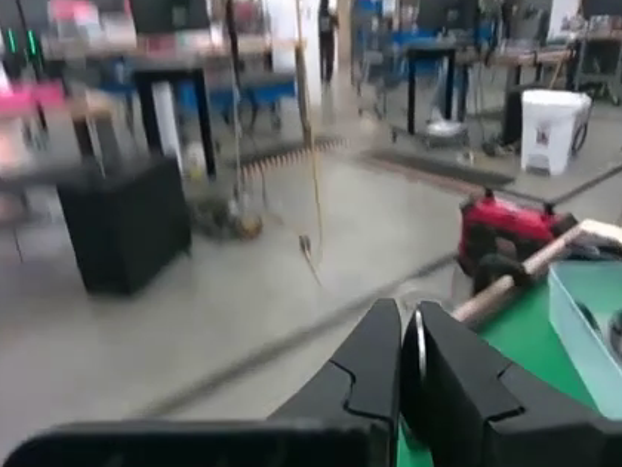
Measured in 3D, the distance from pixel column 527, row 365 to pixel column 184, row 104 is 366 cm.
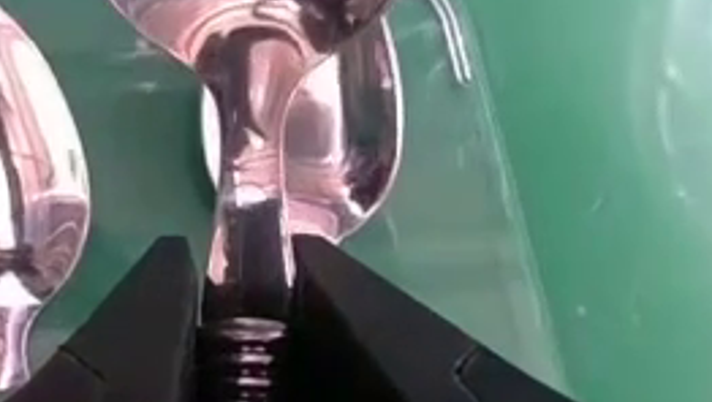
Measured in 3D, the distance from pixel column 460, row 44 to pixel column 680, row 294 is 7 cm.
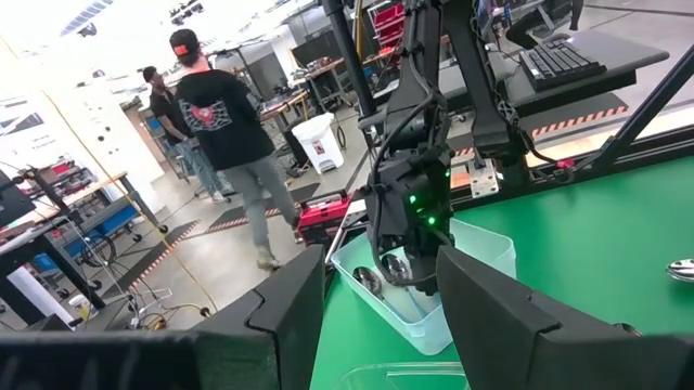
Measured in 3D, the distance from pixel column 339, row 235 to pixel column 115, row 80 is 547 cm.
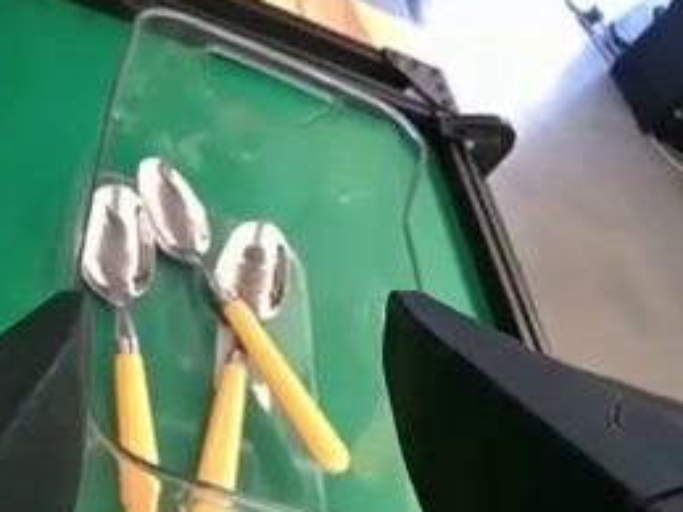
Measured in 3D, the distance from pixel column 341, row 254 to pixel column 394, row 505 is 17 cm.
